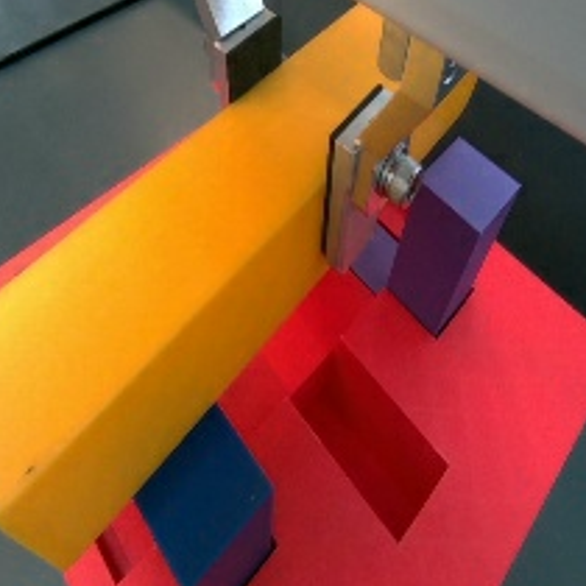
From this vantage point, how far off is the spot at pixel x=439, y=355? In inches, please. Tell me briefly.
It's about 8.0 inches away.
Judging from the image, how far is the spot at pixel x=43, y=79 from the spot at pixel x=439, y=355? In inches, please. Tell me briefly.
Just about 14.3 inches.
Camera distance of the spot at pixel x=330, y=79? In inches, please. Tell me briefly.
5.5 inches or so.
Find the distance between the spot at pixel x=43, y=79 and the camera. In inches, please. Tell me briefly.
Estimated at 14.3 inches.
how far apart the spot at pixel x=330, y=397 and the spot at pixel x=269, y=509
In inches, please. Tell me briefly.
It's about 4.6 inches.
